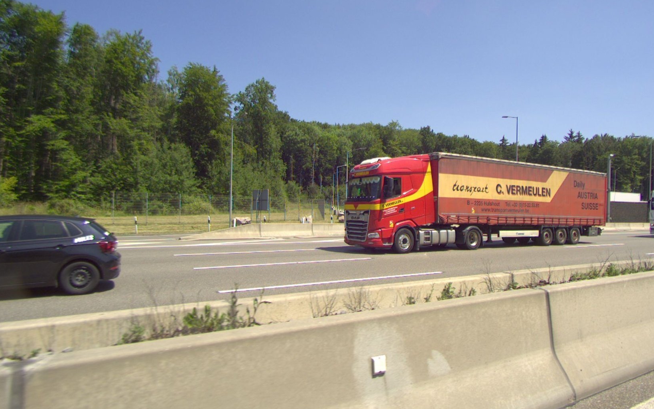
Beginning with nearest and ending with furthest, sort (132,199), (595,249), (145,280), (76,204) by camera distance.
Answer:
(145,280)
(595,249)
(76,204)
(132,199)

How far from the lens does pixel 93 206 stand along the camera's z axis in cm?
3917

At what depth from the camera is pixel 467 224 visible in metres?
17.8

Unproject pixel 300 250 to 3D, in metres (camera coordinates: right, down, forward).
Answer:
(-1.00, 1.64, 14.70)

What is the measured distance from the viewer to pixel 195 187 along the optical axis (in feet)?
181

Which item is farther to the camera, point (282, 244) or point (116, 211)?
point (116, 211)

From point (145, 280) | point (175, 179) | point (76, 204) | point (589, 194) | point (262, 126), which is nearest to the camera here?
point (145, 280)

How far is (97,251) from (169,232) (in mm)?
2084

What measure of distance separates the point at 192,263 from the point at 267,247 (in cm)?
739

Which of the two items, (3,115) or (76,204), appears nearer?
(76,204)

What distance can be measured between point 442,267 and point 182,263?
22.3 ft

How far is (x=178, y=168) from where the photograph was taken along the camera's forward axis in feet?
147

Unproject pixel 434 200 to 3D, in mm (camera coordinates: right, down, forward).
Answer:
(4509, -148, 16402)

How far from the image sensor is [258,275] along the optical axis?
9.16 meters

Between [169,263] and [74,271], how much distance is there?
64.3 inches

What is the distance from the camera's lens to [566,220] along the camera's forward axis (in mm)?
21241

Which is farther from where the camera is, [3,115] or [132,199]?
[3,115]

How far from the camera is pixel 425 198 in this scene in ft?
52.8

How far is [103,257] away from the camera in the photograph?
7.43 meters

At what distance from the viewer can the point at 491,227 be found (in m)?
18.1

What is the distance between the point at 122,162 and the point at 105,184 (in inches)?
112

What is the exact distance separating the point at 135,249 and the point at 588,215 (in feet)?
77.9

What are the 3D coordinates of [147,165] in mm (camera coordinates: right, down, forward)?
(-20892, -4381, 46037)
